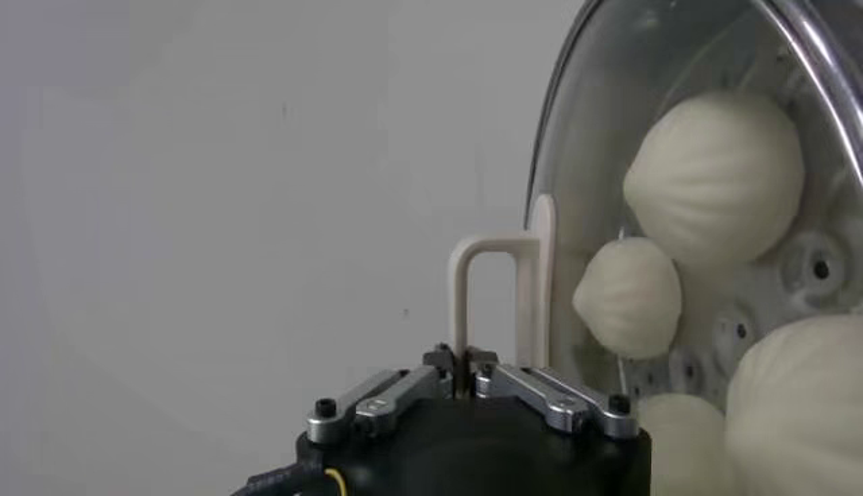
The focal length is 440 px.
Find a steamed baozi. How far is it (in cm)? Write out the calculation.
Location: (715, 175)
Edges: (660, 119), (778, 238)
Span in the image = sqrt((778 - 660)^2 + (238 - 119)^2) = 168 px
Real span ≈ 6.6 cm
Depth = focal length * real span / span in the image = 440 * 6.6 / 168 = 17.3 cm
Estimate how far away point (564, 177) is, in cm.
29.9
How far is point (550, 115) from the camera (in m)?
0.276
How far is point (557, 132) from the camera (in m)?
0.283
